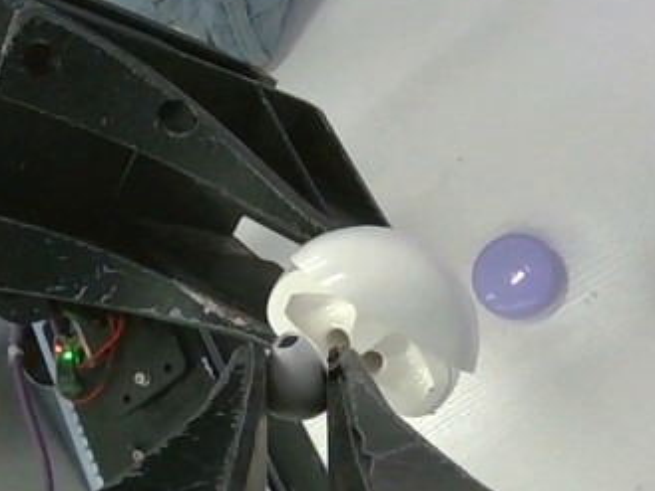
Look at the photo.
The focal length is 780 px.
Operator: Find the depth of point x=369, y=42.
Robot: 53 cm.
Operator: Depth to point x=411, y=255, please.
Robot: 16 cm.
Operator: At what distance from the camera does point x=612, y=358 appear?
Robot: 42 cm.
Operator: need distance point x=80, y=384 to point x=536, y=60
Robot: 38 cm.
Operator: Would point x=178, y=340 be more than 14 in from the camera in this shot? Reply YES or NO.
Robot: YES.
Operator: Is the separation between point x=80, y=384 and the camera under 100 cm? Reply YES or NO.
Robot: YES.
